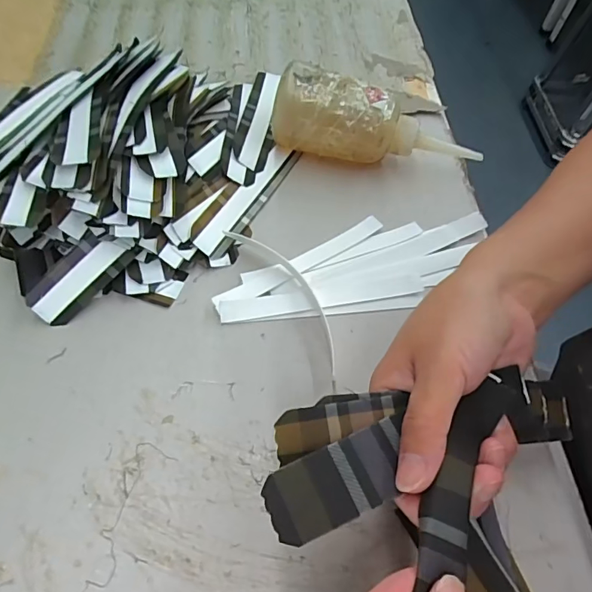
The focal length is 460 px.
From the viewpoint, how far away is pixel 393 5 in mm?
510

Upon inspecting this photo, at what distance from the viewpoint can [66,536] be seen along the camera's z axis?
0.244 meters

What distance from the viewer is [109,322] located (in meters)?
0.311

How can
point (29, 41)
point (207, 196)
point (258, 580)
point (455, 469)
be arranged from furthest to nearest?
1. point (29, 41)
2. point (207, 196)
3. point (258, 580)
4. point (455, 469)

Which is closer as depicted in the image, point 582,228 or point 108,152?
point 582,228

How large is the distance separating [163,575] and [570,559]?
0.704 ft

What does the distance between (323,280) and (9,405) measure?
0.214 m

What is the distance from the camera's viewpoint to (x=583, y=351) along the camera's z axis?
26.1cm

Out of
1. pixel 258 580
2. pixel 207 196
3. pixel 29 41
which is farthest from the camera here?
pixel 29 41

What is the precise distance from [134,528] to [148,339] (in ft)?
0.373

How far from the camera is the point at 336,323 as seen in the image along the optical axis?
0.315 metres

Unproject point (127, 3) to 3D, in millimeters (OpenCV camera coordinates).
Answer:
(-188, -327, 512)

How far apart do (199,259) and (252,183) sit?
8.1cm

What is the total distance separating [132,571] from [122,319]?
0.497ft

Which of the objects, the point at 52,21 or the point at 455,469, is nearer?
the point at 455,469

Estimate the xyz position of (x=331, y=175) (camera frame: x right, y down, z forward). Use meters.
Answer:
(0.031, -0.105, 0.398)

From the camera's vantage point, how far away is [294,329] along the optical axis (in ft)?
1.028

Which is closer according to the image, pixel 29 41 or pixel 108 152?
pixel 108 152

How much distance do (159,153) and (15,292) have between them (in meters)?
0.140

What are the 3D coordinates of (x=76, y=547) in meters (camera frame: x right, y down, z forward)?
(-0.116, 0.133, 0.242)

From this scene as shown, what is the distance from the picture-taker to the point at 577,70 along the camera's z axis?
56.45 inches

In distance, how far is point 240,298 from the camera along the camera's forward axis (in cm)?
31.7

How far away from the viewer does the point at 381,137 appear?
356 mm
